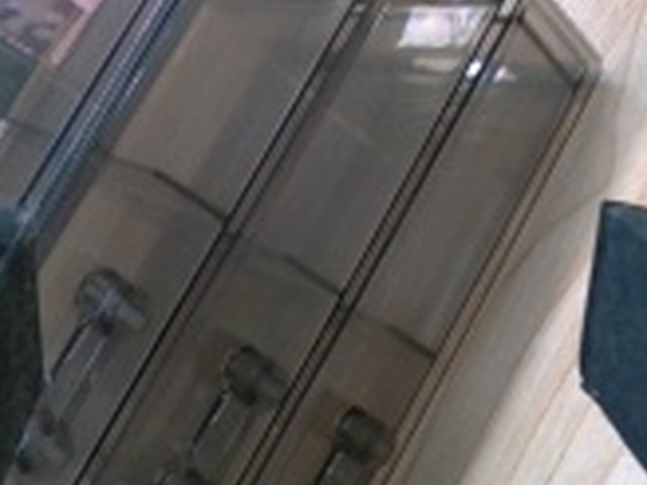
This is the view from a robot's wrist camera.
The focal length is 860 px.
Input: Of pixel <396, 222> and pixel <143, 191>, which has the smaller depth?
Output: Pixel <143, 191>.
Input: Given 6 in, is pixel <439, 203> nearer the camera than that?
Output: No.
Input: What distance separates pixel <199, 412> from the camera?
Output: Roughly 6.3 in.
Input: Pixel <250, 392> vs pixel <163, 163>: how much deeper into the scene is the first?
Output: Roughly 0.9 in.
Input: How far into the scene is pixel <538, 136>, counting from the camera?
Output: Roughly 8.0 in.
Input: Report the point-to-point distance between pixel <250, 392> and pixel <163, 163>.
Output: Roughly 2.0 in.
